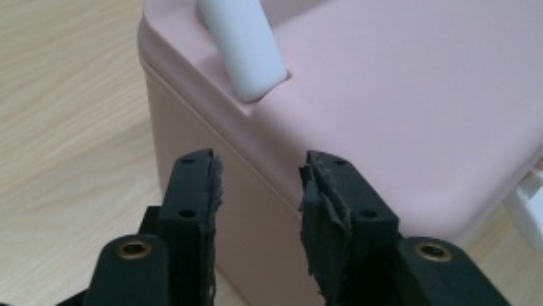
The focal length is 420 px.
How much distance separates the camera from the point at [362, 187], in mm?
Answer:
That's 88mm.
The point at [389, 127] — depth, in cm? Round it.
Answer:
15cm from the camera.
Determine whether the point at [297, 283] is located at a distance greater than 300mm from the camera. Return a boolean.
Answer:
False
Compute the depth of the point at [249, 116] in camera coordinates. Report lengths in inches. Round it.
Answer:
I'd estimate 6in.
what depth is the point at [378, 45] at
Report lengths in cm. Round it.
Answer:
The camera is 17cm from the point at [378, 45].
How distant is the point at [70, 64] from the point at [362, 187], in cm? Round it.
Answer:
Around 34cm, point to point.
